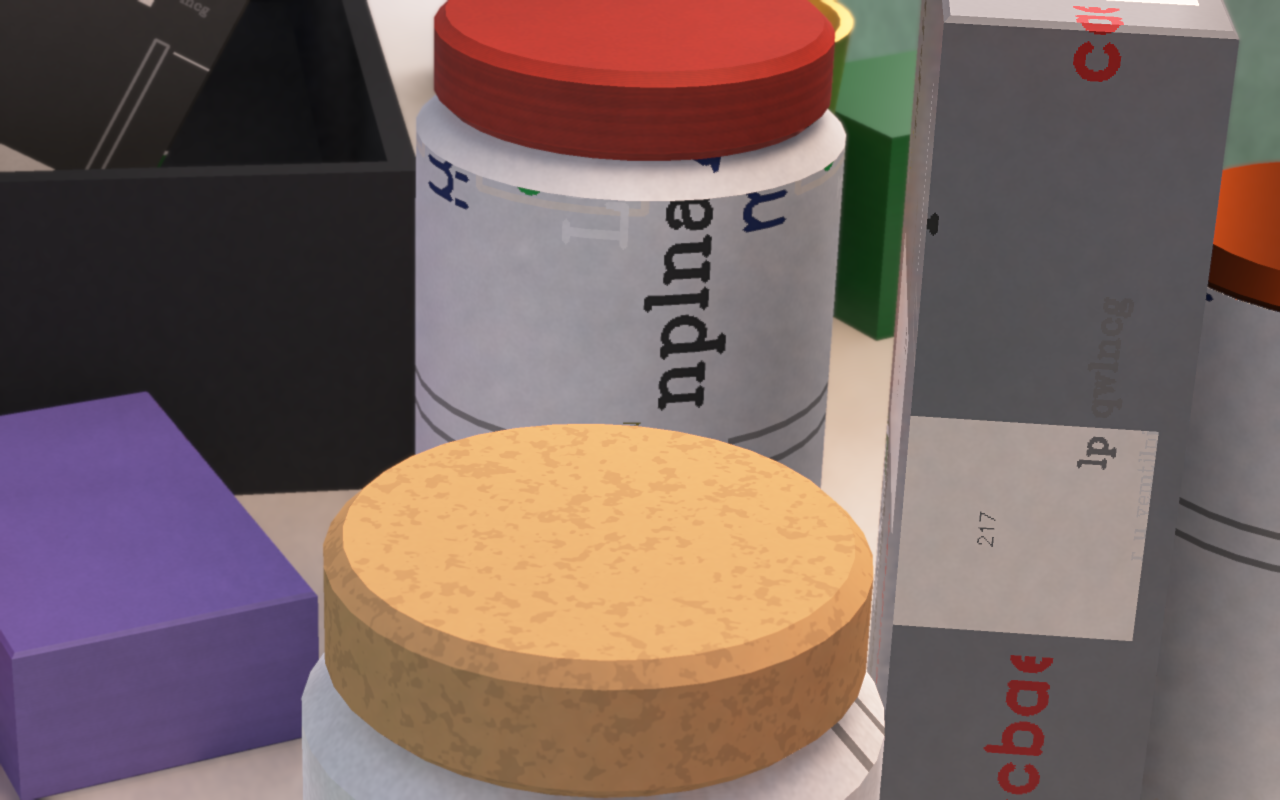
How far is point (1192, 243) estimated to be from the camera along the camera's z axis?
361 millimetres

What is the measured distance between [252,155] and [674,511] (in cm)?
53.7

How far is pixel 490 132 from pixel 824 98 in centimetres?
5.6

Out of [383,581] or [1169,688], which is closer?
[383,581]

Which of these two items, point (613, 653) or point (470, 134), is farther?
point (470, 134)

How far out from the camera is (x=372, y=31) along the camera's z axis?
2.202 feet

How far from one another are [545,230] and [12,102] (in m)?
0.213

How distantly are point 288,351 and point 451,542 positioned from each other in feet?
1.067

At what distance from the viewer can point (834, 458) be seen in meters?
0.633

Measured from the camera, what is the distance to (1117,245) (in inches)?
14.23

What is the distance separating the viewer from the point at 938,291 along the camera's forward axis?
36.6 centimetres

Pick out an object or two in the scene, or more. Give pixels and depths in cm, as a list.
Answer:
- jar (593,627): 25.9 cm

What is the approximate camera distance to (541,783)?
0.843 ft

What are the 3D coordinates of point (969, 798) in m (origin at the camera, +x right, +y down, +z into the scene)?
(0.048, 0.058, 0.398)

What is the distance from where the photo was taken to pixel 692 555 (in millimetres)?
273

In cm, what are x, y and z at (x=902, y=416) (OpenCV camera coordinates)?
(3.9, 0.2, 40.1)

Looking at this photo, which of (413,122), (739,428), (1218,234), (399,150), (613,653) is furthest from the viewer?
(413,122)

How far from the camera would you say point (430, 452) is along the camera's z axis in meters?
0.292
